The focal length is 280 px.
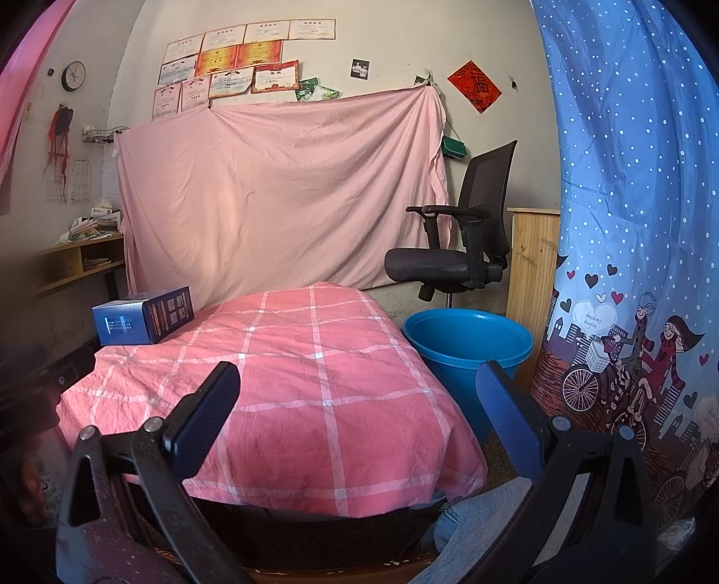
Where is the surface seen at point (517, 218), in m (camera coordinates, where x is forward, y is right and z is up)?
(0.825, 0.572, 0.240)

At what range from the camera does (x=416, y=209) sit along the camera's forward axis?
1305 millimetres

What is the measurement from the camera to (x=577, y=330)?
411 mm

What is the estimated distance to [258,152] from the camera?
1.27 m

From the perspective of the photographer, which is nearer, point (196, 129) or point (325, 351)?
point (325, 351)

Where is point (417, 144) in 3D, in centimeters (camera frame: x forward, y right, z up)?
(136.1, 34.9, 78.9)

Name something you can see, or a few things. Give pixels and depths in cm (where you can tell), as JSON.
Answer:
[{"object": "blue plastic bucket", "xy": [467, 341], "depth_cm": 60.3}, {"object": "black office chair", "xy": [459, 251]}, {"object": "blue patterned curtain", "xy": [639, 224]}, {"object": "wooden cabinet", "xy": [532, 265], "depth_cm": 78.0}]

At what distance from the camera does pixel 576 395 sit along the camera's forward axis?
0.40m

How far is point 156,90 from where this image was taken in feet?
3.45

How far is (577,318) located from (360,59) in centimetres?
169.7

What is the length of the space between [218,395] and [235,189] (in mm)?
1456

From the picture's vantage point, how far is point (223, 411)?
3.44 inches

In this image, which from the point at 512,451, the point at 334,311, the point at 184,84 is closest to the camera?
the point at 512,451

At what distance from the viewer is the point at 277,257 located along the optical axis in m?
1.42

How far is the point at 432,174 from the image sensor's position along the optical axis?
1390mm

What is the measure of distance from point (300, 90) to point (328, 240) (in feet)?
2.93

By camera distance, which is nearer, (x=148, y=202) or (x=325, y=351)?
(x=325, y=351)

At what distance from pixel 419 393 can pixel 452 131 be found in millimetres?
1645
